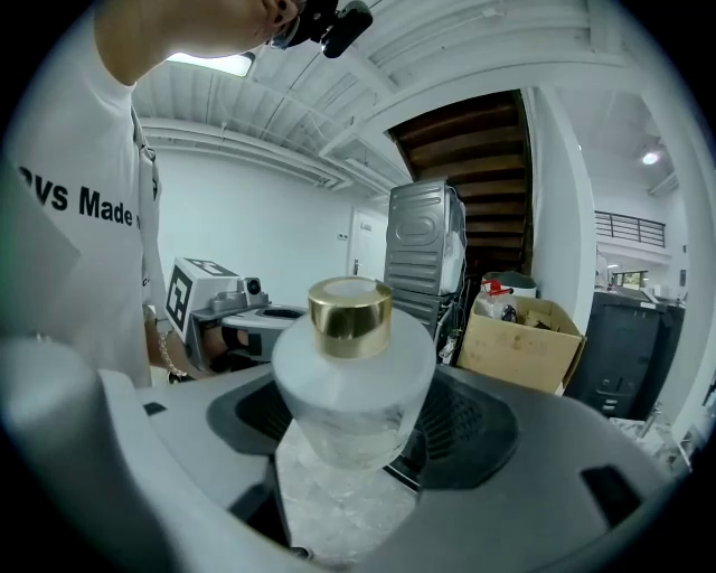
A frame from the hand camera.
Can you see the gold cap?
yes
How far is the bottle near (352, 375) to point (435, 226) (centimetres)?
123
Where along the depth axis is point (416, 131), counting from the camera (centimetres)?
128
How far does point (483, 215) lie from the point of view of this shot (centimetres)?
170
